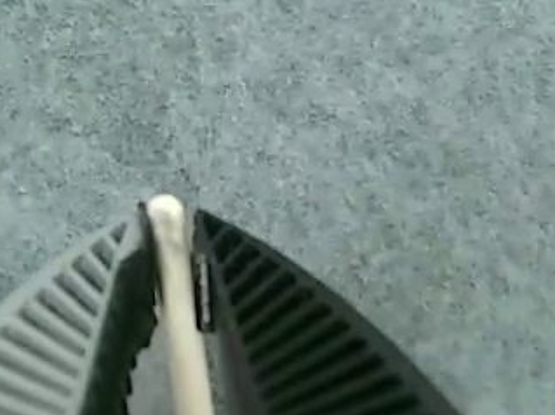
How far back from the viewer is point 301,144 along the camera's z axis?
218 millimetres

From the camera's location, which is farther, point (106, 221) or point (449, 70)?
point (449, 70)

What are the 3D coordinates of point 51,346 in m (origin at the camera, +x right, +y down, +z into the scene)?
(-0.028, 0.017, 0.099)

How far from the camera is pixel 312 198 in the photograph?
214 mm

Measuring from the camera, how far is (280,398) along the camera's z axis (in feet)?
0.307

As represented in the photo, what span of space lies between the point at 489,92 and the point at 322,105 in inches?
2.31

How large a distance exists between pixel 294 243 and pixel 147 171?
0.142 feet

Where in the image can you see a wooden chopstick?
(192,401)

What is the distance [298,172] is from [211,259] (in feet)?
0.316

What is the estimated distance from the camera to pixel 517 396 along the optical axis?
0.218m

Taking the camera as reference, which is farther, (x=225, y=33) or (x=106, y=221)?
(x=225, y=33)

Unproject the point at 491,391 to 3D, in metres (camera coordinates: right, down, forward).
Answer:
(0.056, 0.048, 0.215)

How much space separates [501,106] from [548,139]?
0.060 ft

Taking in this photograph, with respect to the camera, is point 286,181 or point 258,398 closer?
point 258,398

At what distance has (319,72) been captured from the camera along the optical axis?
0.749ft

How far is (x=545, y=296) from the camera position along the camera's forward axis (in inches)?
9.10

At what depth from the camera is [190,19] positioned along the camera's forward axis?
21.9cm

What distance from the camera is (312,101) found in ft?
0.736
